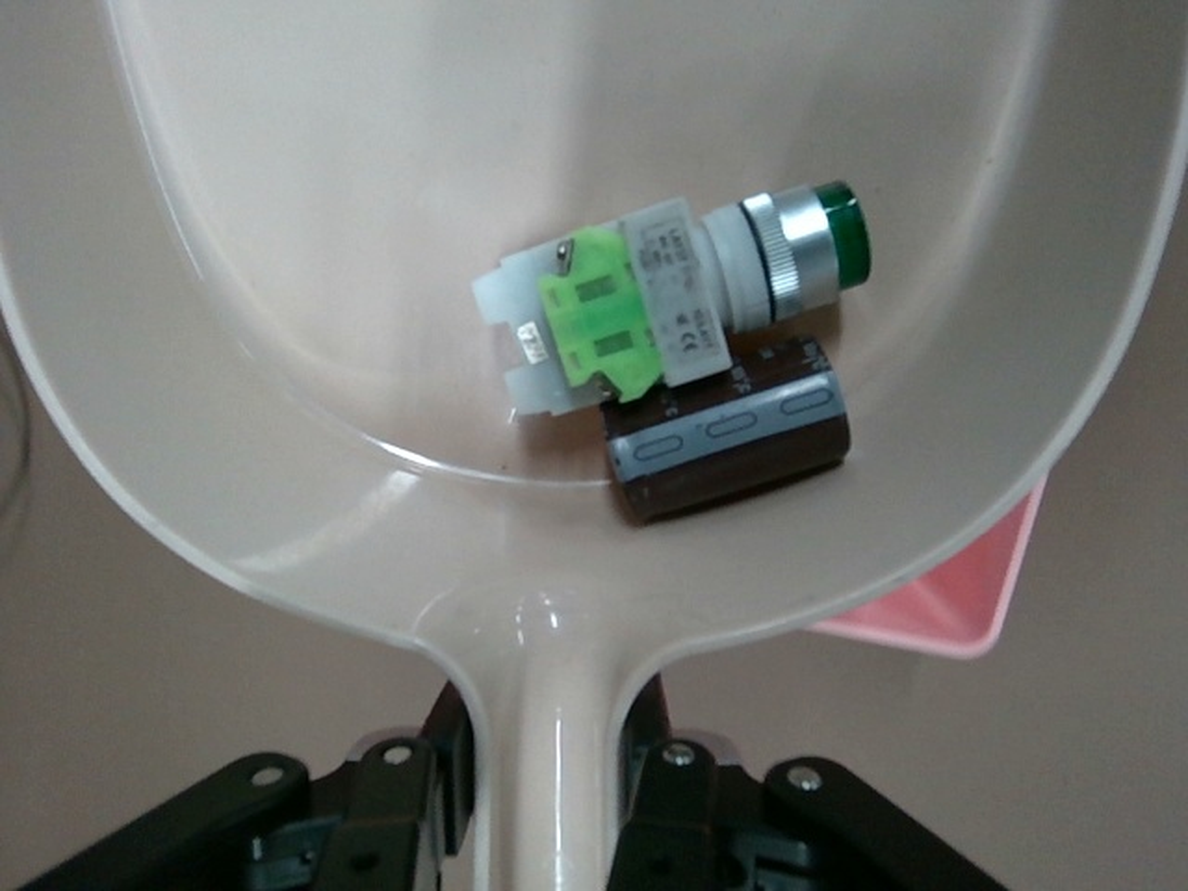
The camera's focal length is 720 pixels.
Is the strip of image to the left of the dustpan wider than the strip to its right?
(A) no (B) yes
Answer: (A) no
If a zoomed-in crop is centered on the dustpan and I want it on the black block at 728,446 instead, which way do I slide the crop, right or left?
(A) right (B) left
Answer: (A) right
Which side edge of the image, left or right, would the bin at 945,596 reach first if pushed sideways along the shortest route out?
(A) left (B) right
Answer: (B) right
